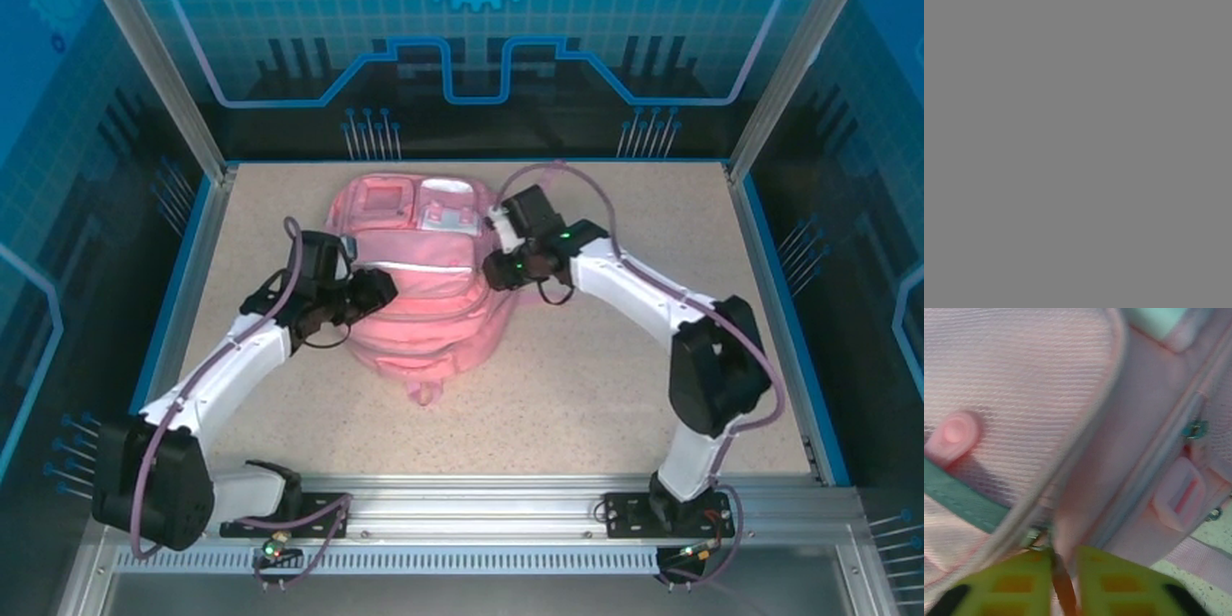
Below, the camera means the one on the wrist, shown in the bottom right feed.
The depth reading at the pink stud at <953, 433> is 0.080 m.
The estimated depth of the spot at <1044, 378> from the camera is 0.085 m.
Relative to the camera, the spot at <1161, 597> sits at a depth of 0.059 m.
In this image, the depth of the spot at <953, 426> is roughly 0.080 m.
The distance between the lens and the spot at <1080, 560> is 0.078 m.
